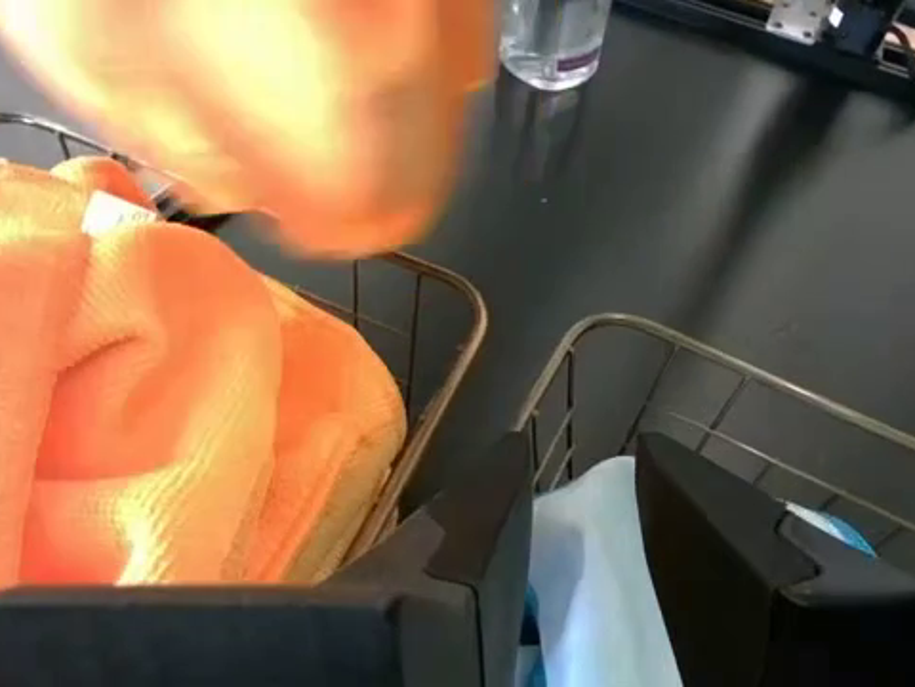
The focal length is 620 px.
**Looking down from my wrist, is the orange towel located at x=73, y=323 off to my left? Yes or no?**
Yes

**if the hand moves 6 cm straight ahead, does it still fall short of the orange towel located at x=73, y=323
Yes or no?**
No

